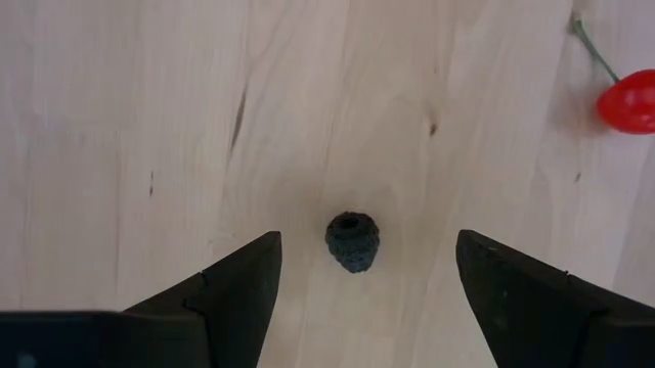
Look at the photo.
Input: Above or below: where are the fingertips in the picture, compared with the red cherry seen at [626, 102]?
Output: below
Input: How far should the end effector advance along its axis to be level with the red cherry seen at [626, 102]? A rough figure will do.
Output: 4 cm
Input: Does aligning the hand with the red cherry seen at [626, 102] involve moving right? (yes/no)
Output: yes
